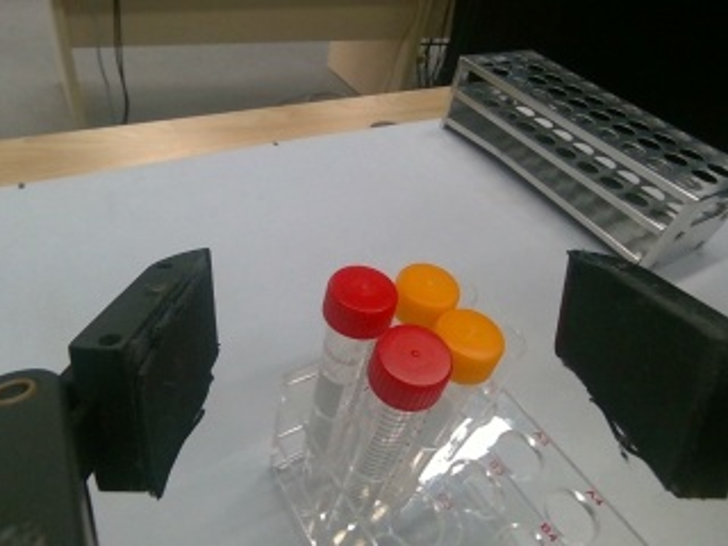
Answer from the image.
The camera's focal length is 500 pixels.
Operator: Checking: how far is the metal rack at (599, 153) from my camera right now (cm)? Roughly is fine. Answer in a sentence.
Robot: From where the picture was taken, the metal rack at (599, 153) is about 42 centimeters away.
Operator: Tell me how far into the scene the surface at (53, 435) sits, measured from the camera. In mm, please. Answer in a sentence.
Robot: The camera sees the surface at (53, 435) at a depth of 52 millimeters.
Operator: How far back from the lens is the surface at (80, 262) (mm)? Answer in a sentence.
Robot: In camera coordinates, the surface at (80, 262) has a depth of 294 millimeters.
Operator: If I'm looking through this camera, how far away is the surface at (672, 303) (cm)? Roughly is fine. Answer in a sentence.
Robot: The surface at (672, 303) appears at a camera distance of 8 centimeters.
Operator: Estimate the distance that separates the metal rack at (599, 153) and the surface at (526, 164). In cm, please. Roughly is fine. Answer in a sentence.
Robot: The Euclidean distance from the metal rack at (599, 153) to the surface at (526, 164) measures 6 centimeters.
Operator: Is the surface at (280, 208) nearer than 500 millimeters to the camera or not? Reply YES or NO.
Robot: YES.
